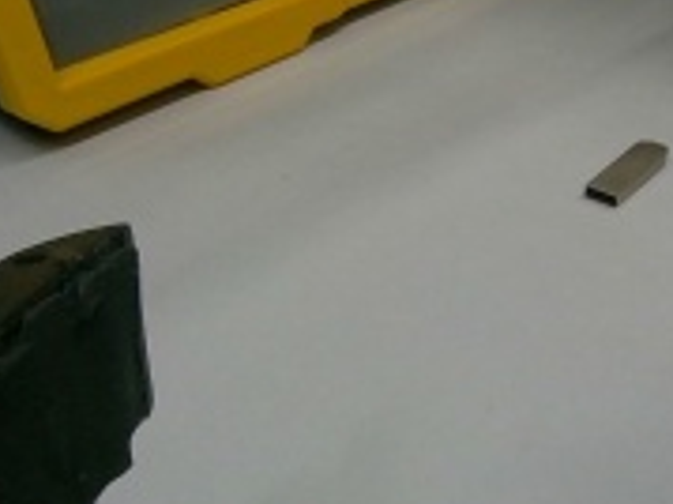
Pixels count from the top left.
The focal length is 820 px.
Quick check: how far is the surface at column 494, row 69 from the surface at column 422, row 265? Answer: 13.9 cm
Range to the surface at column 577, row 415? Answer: 18.5 cm
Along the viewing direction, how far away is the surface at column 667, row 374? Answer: 19.0 cm
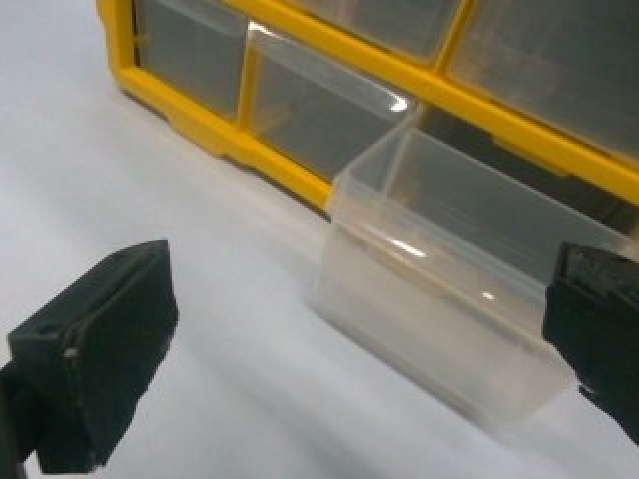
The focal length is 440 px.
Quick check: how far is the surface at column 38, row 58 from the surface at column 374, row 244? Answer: 37.8 cm
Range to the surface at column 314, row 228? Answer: 29.9 cm
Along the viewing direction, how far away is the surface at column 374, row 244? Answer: 16.7 cm
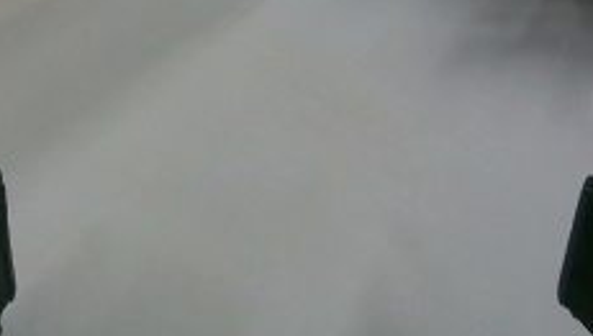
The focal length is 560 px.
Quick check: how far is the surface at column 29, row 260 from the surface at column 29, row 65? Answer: 10.5 cm
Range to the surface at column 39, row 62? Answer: 23.3 cm
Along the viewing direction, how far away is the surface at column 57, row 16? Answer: 26.0 cm
